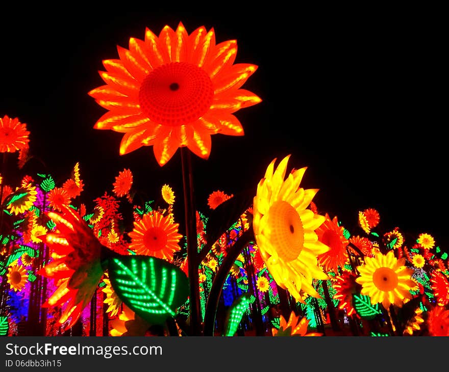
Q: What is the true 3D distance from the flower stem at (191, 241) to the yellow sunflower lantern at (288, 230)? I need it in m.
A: 0.49m
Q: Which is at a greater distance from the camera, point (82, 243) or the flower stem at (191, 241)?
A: The flower stem at (191, 241)
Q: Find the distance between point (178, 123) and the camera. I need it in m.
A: 1.93m
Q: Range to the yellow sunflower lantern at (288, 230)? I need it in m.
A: 1.81m
